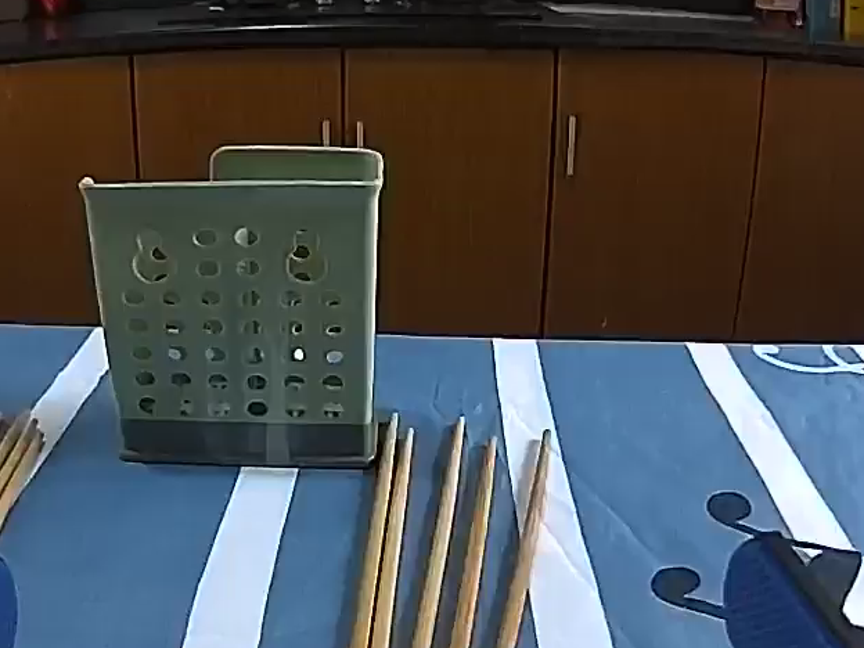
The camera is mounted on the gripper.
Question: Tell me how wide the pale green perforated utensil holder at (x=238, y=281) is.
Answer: The width across the pale green perforated utensil holder at (x=238, y=281) works out to 126 mm.

